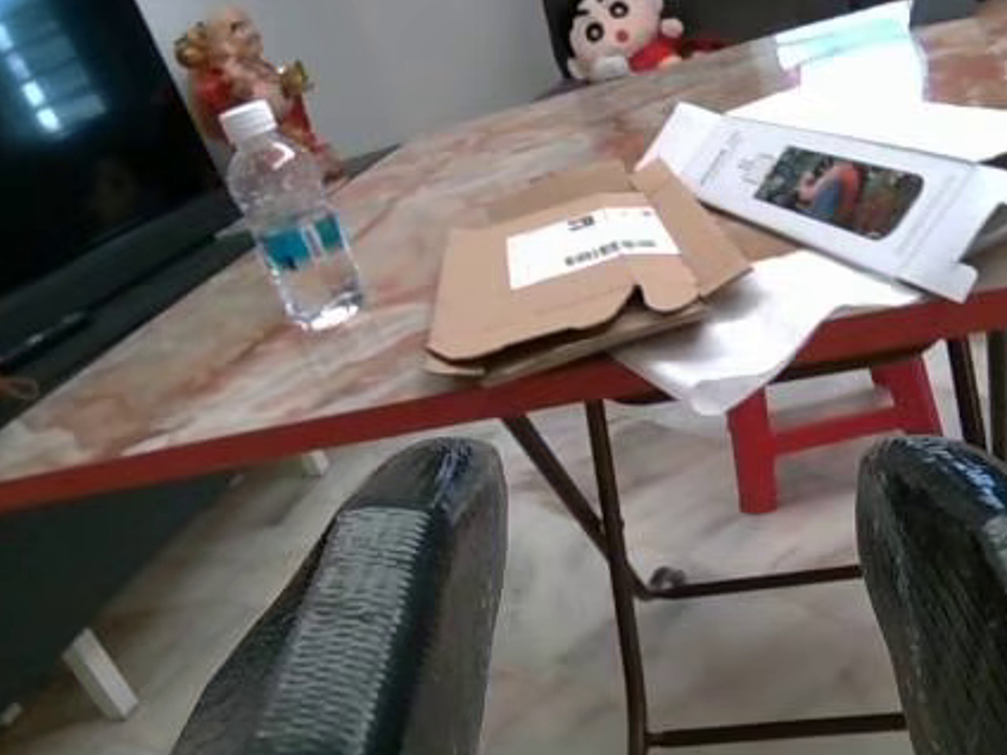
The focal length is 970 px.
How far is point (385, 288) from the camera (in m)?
0.63
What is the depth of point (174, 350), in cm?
66.0
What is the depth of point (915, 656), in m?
0.09
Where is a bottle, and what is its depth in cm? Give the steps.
Pixel: (269, 174)
Edge pixels: (240, 104), (342, 321)
Span in pixels = sqrt((342 - 240)^2 + (321 - 104)^2) = 240 px
Actual span ≈ 13.8 cm
Depth = focal length * actual span / span in pixels = 970 * 13.8 / 240 = 55.8 cm
